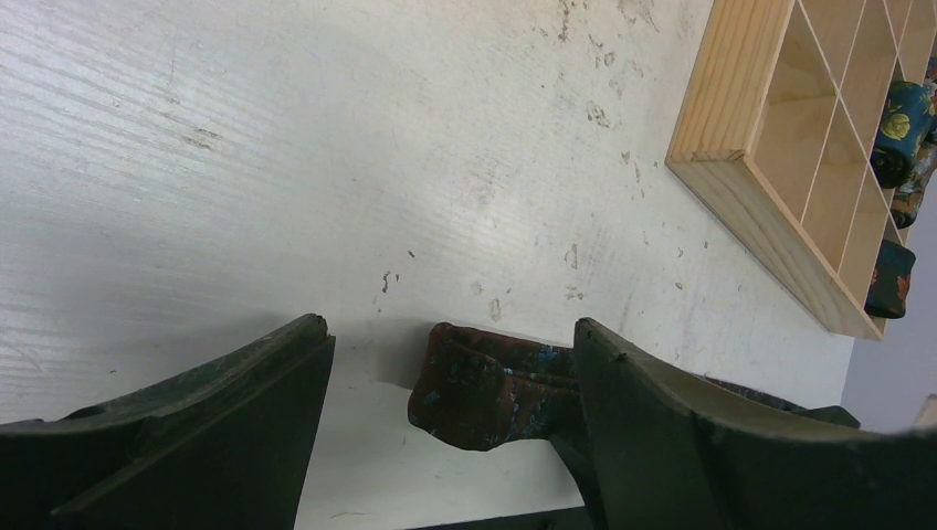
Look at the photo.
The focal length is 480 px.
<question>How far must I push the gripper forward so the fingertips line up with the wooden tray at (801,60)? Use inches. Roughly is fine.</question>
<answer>~10 inches.</answer>
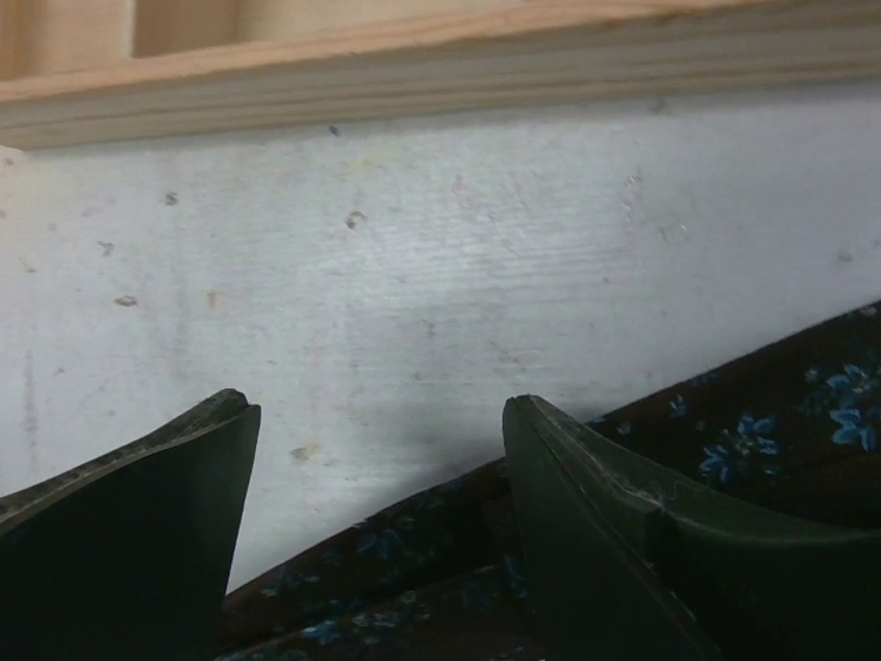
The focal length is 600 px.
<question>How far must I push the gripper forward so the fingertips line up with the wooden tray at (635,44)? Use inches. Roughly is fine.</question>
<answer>~2 inches.</answer>
